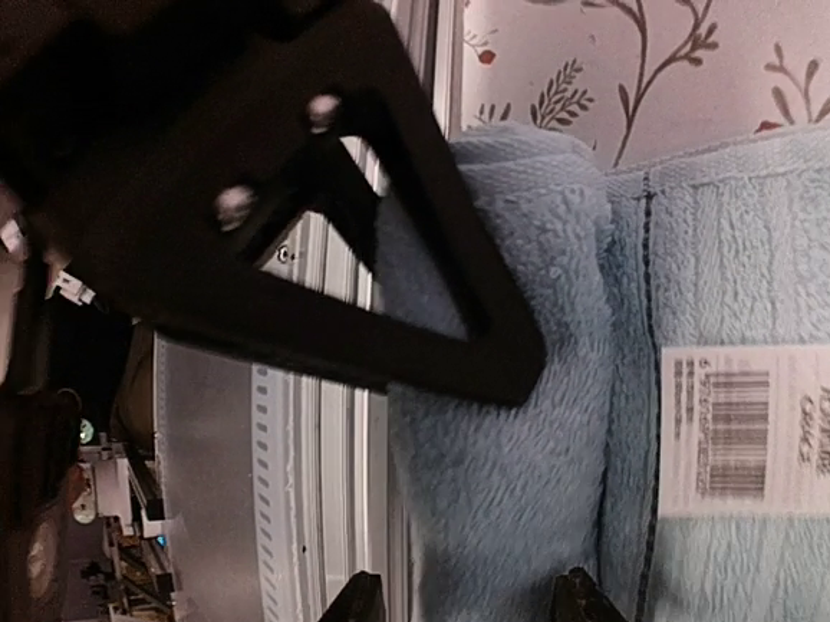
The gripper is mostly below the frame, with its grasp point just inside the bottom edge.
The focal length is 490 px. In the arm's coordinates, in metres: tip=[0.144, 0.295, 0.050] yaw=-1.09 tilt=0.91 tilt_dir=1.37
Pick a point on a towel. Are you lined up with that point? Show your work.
Towel: at (499, 481)
Spot straight below the gripper: (474, 588)
Offset right in the image: about 0.004 m
Offset up in the image: about 0.024 m
Image right, in the arm's axes = (cos(yaw), sin(yaw)) = (cos(-1.09), sin(-1.09)) = (0.462, -0.887)
Image up, in the arm's axes = (-sin(yaw), cos(yaw)) = (0.887, 0.462)
Move = offset right * image right + offset up * image up = 0.004 * (0.462, -0.887) + 0.024 * (0.887, 0.462) = (0.023, 0.008) m
New position = tip + move = (0.144, 0.295) + (0.023, 0.008) = (0.167, 0.303) m
Length of the move = sqrt(0.023^2 + 0.008^2) = 0.024 m
Lined up (within 0.02 m)? 0.024 >= 0.02, so no
